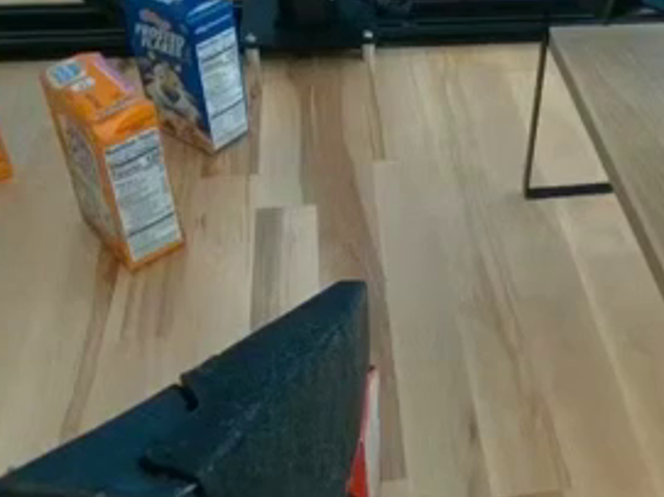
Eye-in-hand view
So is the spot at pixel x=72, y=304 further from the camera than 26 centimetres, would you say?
Yes.
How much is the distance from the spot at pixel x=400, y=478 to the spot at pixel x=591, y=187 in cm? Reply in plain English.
The distance from the spot at pixel x=400, y=478 to the spot at pixel x=591, y=187 is 28.7 centimetres.
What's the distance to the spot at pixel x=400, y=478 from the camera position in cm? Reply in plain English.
The camera sees the spot at pixel x=400, y=478 at a depth of 44.8 centimetres.
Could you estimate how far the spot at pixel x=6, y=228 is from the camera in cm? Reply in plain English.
The spot at pixel x=6, y=228 appears at a camera distance of 61.5 centimetres.
